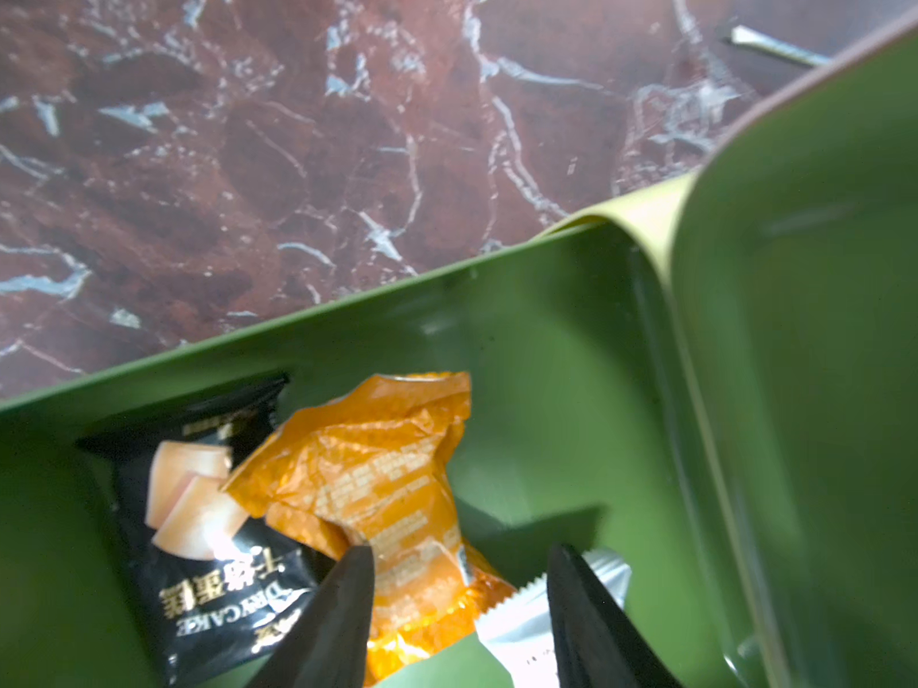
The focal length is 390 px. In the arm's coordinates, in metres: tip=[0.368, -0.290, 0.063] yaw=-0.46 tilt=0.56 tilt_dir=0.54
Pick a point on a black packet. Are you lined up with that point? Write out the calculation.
Black packet: at (217, 610)
Where the gripper would land: (444, 536)
Error right in the picture ≈ -0.060 m
Error up in the picture ≈ -0.018 m
Picture right, in the arm's axes = (cos(yaw), sin(yaw)) = (cos(-0.46), sin(-0.46)) = (0.896, -0.444)
Picture up, in the arm's axes = (-sin(yaw), cos(yaw)) = (0.444, 0.896)
Move = error right · picture right + error up · picture up = -0.060 · (0.896, -0.444) + (-0.018) · (0.444, 0.896) = (-0.062, 0.011) m
New position = tip + move = (0.368, -0.290) + (-0.062, 0.011) = (0.306, -0.279) m
Length of the move = √((-0.062)² + 0.011²) = 0.063 m
Lined up (within 0.02 m)? 0.063 ≥ 0.02, so no
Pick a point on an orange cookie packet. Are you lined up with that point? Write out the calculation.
Orange cookie packet: at (343, 481)
Where the gripper would land: (444, 536)
Error right in the picture ≈ -0.027 m
Error up in the picture ≈ 0.017 m
Picture right, in the arm's axes = (cos(yaw), sin(yaw)) = (cos(-0.46), sin(-0.46)) = (0.896, -0.444)
Picture up, in the arm's axes = (-sin(yaw), cos(yaw)) = (0.444, 0.896)
Move = error right · picture right + error up · picture up = -0.027 · (0.896, -0.444) + 0.017 · (0.444, 0.896) = (-0.017, 0.027) m
New position = tip + move = (0.368, -0.290) + (-0.017, 0.027) = (0.351, -0.263) m
Length of the move = √((-0.017)² + 0.027²) = 0.032 m
Lined up (within 0.02 m)? 0.032 ≥ 0.02, so no
